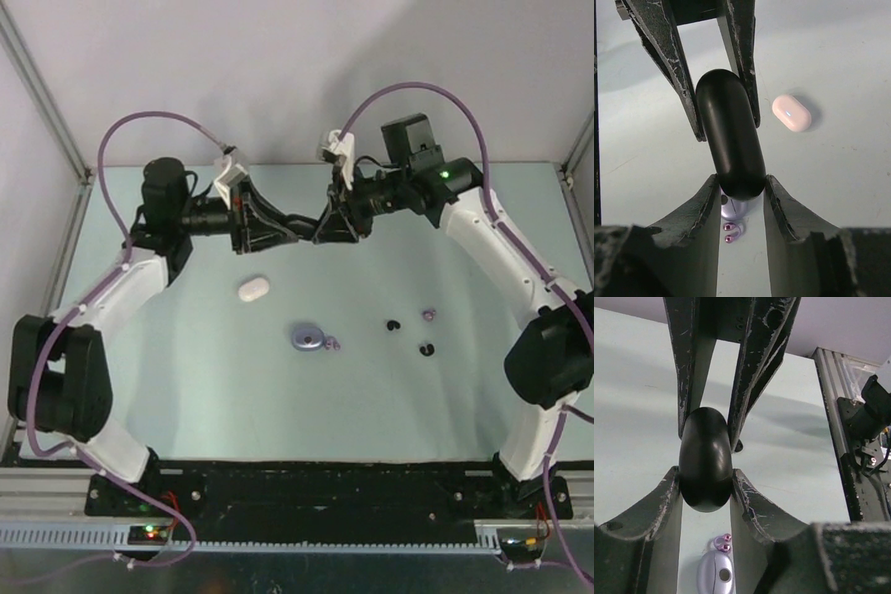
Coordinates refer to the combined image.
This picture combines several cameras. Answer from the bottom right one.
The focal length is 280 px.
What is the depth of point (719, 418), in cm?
15.1
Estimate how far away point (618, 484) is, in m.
0.42
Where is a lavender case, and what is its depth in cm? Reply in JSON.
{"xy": [719, 574], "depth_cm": 34.8}
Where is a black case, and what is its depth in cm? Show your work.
Position in the image: (706, 457)
Endpoints: (679, 459), (731, 459)
Apparent size = 731 - 679 = 52 px
Actual size ~ 2.4 cm
Depth = focal length * actual size / apparent size = 280 * 2.4 / 52 = 12.9 cm
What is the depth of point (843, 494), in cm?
50.0
